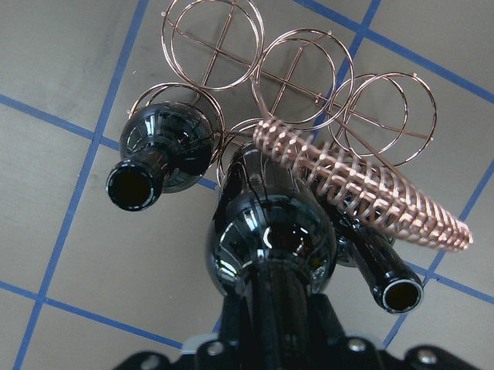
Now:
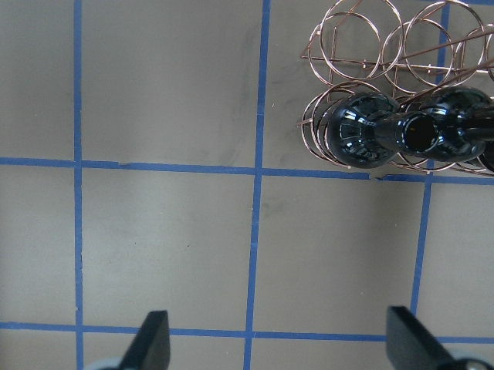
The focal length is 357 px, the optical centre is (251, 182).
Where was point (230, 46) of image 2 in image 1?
out of view
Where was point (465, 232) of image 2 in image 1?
hidden
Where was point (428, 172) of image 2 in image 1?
hidden
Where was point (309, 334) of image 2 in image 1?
[103, 318]
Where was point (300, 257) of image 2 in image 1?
[117, 241]
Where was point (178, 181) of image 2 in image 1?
[3, 116]
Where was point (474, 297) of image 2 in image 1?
hidden
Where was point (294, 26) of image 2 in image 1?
out of view
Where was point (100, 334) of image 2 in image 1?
out of view
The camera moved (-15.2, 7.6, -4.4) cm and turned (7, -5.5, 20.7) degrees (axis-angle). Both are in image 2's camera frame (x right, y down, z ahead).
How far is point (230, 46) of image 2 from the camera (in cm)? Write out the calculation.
In image 1: out of view, so can't triangulate
Depth: about 46.8 cm
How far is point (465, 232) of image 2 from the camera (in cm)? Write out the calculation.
In image 1: hidden, so can't triangulate
Depth: about 50.6 cm
